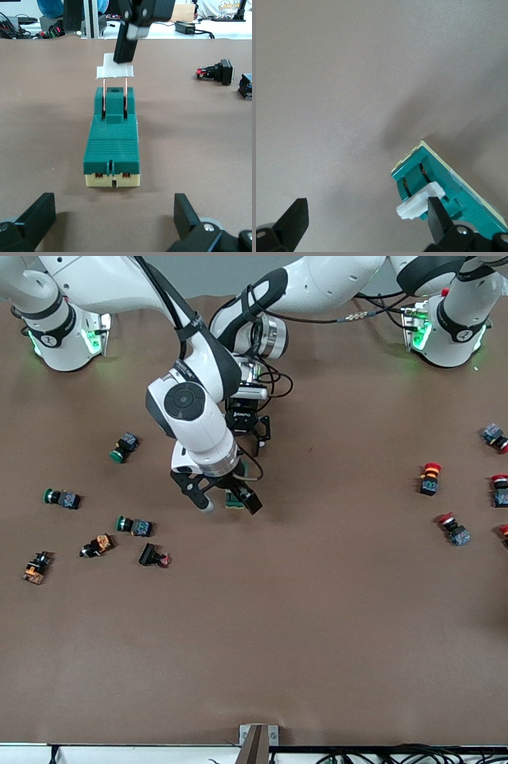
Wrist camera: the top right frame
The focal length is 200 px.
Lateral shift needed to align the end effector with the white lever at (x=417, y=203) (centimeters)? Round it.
right 4

